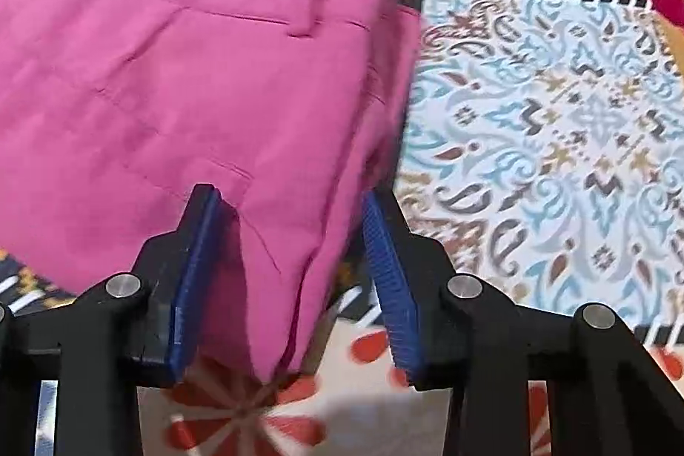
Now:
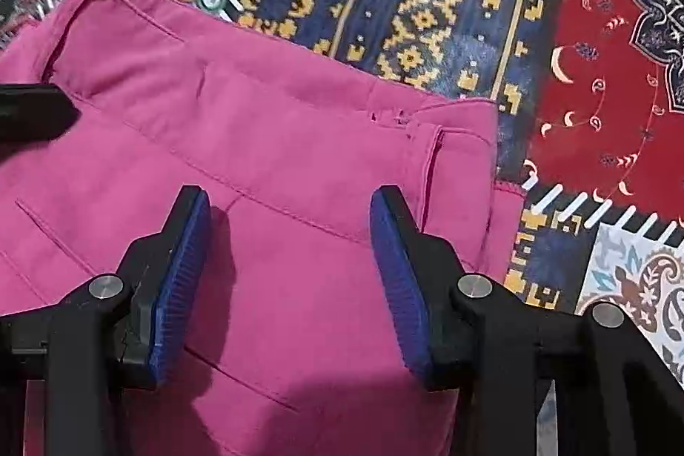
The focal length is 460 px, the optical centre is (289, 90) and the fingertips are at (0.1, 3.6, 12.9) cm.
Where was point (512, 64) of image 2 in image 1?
out of view
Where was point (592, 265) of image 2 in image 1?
[425, 11]
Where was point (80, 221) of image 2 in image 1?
[57, 39]
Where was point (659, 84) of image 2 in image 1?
out of view
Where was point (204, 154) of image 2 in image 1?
out of view
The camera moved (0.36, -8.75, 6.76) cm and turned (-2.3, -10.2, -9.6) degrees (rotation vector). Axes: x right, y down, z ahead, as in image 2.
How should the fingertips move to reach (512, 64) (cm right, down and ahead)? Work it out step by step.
Same point in image 1: out of view, so can't triangulate
Estimated depth ≈ 15.9 cm
Right of the camera ≈ 8.4 cm
Down from the camera ≈ -1.0 cm
Offset = (right, down, depth) − fingertips = (8.4, -1.0, 15.9) − (0.1, 3.6, 12.9) = (8.3, -4.6, 3.0) cm
Would closing now pinch that exact spot? no
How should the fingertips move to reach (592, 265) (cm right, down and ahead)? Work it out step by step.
Same point in image 1: (425, 11)
Lens distortion: too large to triangulate
Estimated depth ≈ 11.8 cm
Right of the camera ≈ 9.9 cm
Down from the camera ≈ 5.7 cm
Offset = (right, down, depth) − fingertips = (9.9, 5.7, 11.8) − (0.1, 3.6, 12.9) = (9.8, 2.1, -1.1) cm
Would closing now pinch that exact spot? no
